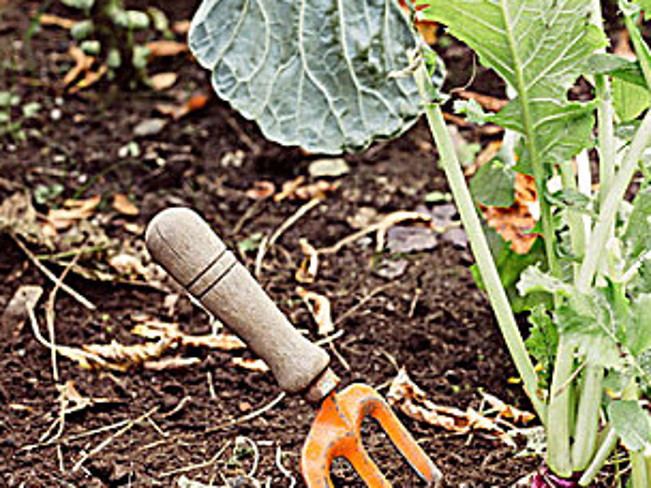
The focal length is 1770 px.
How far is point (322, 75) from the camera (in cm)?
143.7
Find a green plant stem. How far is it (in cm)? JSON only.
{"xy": [480, 247], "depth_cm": 120.4}
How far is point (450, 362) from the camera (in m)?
1.464
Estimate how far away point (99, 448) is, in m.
1.345
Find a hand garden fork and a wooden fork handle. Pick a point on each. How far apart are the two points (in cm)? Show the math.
Hand garden fork: pixel (288, 367), depth ~ 119.4 cm
Wooden fork handle: pixel (236, 300), depth ~ 117.7 cm
Offset in the image plane ~ 5.5 cm
Depth offset = 119.4 - 117.7 = 1.7 cm
Distance = sqrt(offset in the image plane**2 + depth offset**2) = sqrt(5.5**2 + 1.7**2) = 5.8 cm
